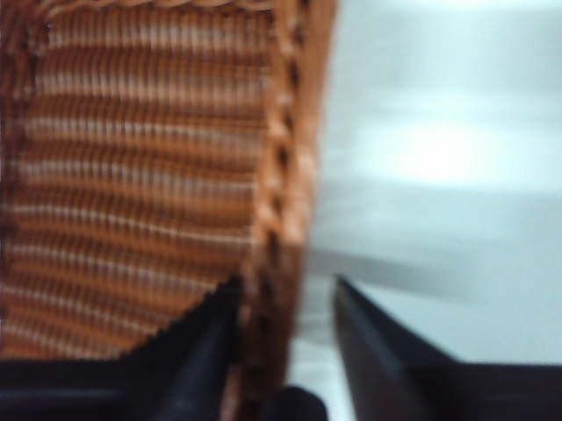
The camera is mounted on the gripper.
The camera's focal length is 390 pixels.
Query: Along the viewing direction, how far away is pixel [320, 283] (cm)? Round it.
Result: 16 centimetres
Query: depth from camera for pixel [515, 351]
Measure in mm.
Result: 139 millimetres
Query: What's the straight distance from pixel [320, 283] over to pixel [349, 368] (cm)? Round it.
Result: 5 centimetres
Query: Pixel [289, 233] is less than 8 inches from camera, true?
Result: yes
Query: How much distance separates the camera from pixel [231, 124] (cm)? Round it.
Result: 15 centimetres
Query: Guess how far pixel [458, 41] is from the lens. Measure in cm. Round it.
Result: 15 centimetres
